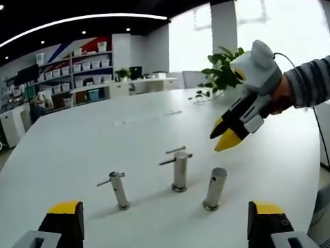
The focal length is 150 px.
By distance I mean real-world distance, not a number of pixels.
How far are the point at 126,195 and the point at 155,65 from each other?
5.382m

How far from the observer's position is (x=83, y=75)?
13.738 ft

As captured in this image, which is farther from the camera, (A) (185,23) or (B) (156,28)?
(B) (156,28)

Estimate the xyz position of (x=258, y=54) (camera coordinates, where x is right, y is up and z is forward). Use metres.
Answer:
(0.133, 0.104, 0.163)

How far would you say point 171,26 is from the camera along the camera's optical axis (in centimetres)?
398.6

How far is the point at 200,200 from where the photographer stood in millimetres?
196

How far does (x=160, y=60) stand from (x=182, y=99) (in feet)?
14.273

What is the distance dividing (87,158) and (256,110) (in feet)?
1.186

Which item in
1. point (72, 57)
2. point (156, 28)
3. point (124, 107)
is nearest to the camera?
point (124, 107)

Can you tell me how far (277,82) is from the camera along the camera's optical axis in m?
0.178

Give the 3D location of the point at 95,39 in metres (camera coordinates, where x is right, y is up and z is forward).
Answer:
(-2.489, 3.174, 4.267)

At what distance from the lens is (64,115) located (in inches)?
27.88

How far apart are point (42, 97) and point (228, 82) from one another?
4299mm

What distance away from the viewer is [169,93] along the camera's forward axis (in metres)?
1.167

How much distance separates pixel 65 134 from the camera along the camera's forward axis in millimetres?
450

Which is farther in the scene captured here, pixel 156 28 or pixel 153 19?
pixel 156 28

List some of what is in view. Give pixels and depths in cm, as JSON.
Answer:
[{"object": "pins", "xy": [178, 171], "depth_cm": 20.6}]

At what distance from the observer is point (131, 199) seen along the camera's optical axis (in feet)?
0.653
